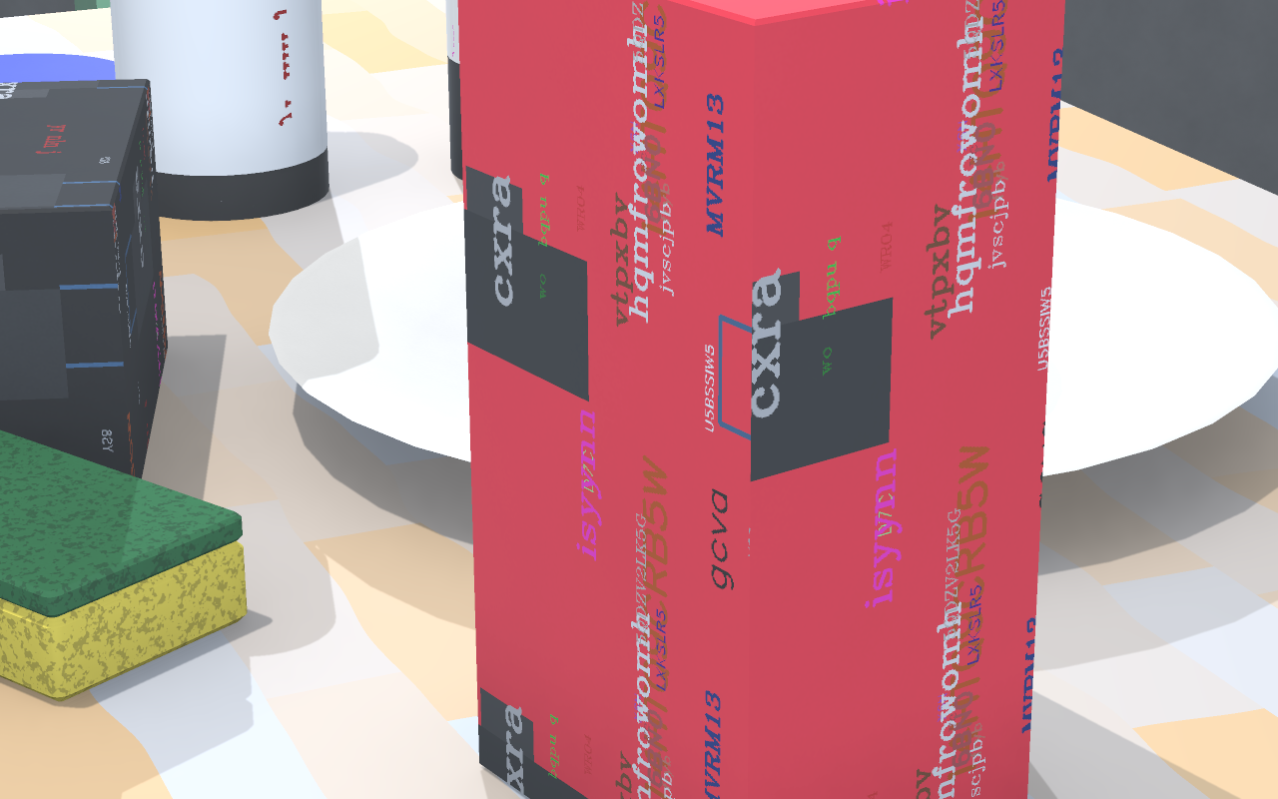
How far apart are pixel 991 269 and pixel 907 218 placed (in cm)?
2.3

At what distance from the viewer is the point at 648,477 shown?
498 mm

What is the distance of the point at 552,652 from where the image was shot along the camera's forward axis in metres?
0.538

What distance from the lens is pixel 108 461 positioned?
68.5 cm

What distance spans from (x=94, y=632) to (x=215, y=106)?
339 mm

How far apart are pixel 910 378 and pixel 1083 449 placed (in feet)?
0.685

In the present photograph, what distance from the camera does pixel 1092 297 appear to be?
0.807 meters

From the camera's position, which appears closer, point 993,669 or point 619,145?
point 619,145

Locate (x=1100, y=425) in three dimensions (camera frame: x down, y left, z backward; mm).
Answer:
(7, -115, -717)

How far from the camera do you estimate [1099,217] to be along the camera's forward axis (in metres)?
0.842

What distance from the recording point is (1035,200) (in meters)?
0.494

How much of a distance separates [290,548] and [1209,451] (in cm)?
23.4

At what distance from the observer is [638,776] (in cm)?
52.2

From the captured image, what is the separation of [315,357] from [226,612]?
124 mm

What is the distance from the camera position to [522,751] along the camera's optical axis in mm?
555

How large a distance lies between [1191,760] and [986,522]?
0.093 metres

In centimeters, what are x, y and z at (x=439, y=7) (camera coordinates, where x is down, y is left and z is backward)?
(-16.5, 8.4, -120.5)

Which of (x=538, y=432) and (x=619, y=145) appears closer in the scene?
(x=619, y=145)

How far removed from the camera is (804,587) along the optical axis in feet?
1.599

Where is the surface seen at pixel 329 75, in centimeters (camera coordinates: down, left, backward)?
(-12.4, 11.8, -109.7)
